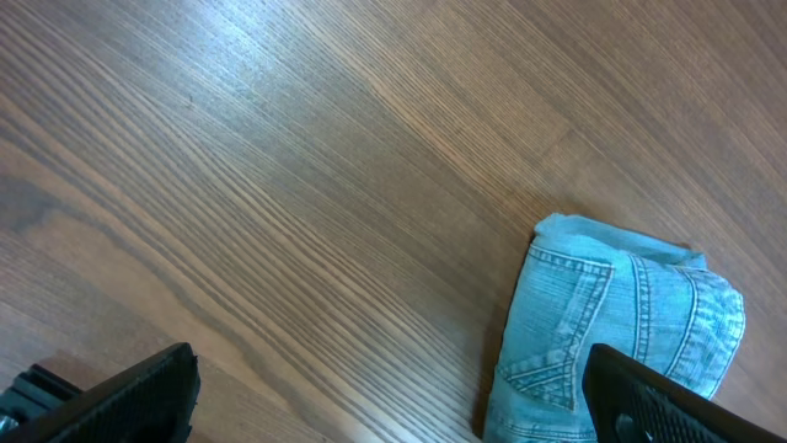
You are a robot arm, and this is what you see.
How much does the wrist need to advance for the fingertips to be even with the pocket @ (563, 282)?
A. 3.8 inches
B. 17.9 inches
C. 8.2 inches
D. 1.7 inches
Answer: C
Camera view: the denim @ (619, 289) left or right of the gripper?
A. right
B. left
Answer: A
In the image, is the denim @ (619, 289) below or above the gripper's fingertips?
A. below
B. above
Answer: B
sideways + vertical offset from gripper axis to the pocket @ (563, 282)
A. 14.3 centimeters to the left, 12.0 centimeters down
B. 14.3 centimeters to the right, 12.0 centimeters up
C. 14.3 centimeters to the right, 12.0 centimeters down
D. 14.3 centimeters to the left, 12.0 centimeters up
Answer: C
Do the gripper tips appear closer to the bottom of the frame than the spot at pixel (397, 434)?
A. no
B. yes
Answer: A
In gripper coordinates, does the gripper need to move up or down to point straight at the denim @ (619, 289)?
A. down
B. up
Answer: A
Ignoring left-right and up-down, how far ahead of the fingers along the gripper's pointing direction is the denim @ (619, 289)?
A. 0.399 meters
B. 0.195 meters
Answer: B
